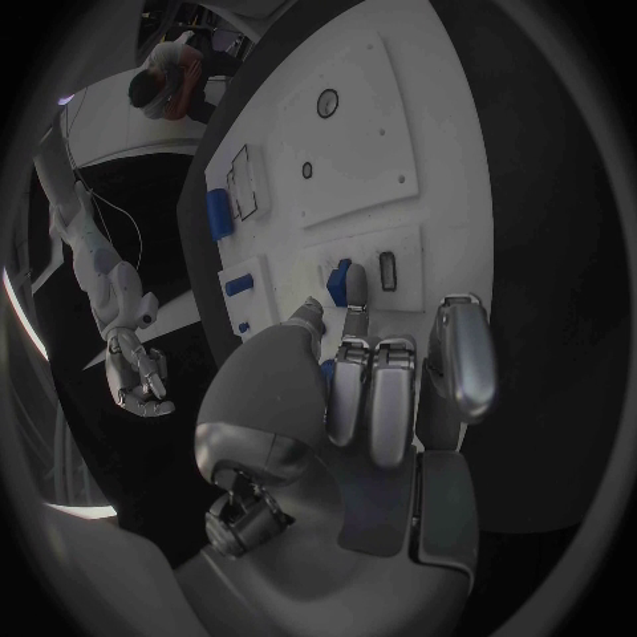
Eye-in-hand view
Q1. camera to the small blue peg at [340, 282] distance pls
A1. Maybe 0.124 m.

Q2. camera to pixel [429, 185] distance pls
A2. Maybe 0.091 m.

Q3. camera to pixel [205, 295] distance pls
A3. Maybe 0.431 m.

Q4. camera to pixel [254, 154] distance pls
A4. Maybe 0.156 m.

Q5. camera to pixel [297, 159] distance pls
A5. Maybe 0.135 m.

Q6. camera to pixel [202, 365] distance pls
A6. Maybe 1.017 m.

